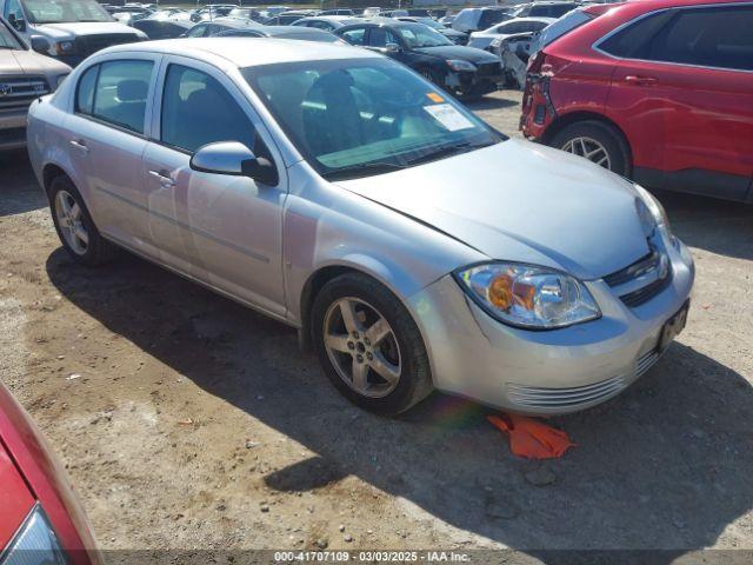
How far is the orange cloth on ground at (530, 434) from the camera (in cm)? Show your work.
Edge pixels: (489, 422), (572, 443)
Actual size ~ 37.5 cm
Apparent size = sqrt((572 - 489)**2 + (443 - 422)**2) = 86 px
Focal length ~ 670 px
Distance from the camera = focal length * actual size / apparent size = 670 * 37.5 / 86 = 292.2 cm
